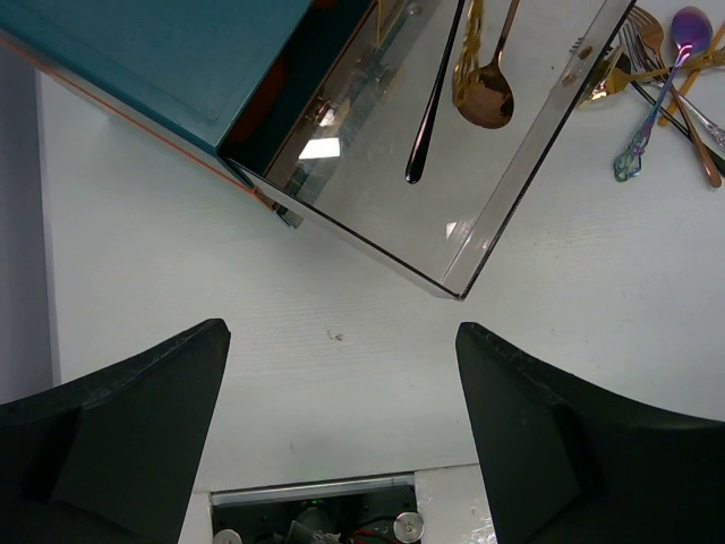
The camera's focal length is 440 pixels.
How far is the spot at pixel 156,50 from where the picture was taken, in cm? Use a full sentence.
Looking through the camera, the spot at pixel 156,50 is about 22.0 cm away.
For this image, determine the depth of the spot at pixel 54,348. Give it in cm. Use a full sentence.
The distance from the camera to the spot at pixel 54,348 is 44.9 cm.
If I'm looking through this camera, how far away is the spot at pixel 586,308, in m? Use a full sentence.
Seen from the camera, the spot at pixel 586,308 lies at a depth of 0.438 m.
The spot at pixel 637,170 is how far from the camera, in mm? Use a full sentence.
Looking through the camera, the spot at pixel 637,170 is about 442 mm away.
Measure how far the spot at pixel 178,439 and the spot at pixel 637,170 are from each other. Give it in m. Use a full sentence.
Taking depth into account, the spot at pixel 178,439 and the spot at pixel 637,170 are 0.490 m apart.
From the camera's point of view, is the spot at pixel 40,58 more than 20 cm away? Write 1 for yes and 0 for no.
1
